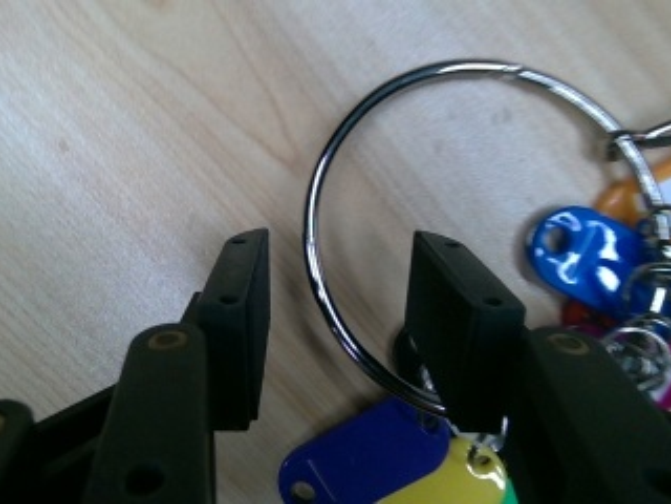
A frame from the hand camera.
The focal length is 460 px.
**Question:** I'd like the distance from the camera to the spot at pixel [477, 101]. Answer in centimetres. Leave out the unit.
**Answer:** 12.1

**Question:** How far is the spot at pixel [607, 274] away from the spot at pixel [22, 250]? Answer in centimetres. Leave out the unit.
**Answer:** 14.8

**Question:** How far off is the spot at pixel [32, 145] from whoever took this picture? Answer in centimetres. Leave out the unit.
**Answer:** 10.6

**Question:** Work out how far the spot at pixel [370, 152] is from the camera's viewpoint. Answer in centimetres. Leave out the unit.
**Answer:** 11.8

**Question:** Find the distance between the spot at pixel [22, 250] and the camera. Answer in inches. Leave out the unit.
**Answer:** 4.3

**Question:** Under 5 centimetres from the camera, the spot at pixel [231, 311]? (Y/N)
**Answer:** N.

